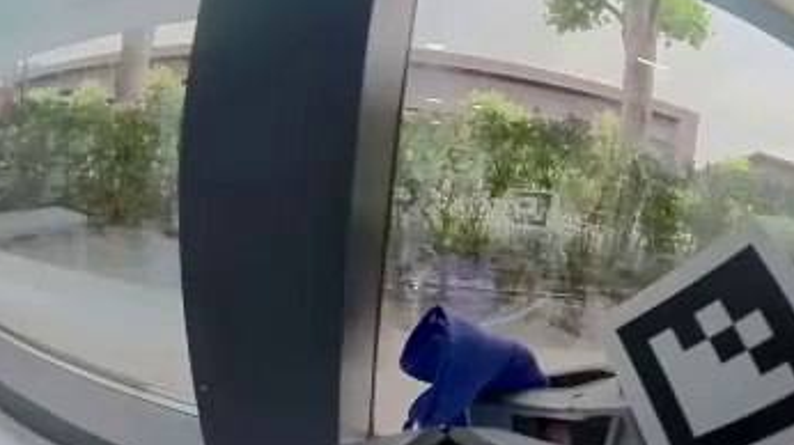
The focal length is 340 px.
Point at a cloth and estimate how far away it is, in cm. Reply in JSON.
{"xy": [460, 363], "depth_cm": 17.0}
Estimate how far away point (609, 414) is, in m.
0.12
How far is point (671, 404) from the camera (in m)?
0.09
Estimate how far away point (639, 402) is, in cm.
10.0
